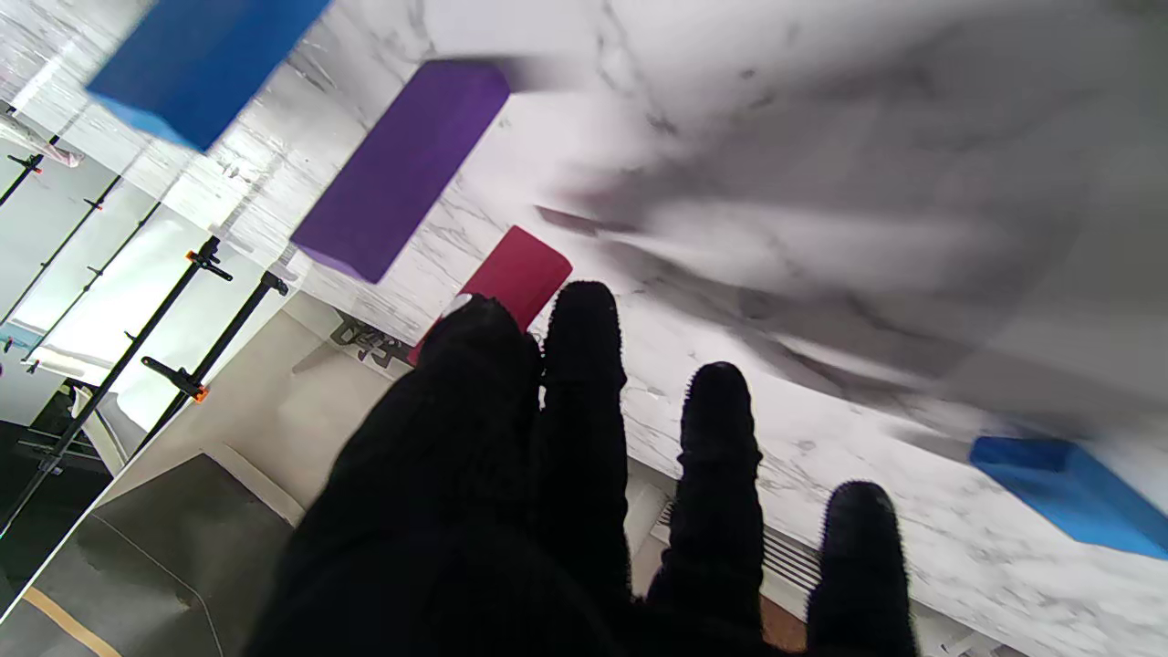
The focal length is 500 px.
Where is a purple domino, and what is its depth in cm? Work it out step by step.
Position in the image: (362, 220)
Edges: (330, 266), (476, 62)
Span in pixels = sqrt((476 - 330)^2 + (266 - 62)^2) = 251 px
Real span: about 4.4 cm
Depth = focal length * real span / span in pixels = 500 * 4.4 / 251 = 8.8 cm
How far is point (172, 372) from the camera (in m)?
0.875
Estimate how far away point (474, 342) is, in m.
0.091
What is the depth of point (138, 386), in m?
2.947
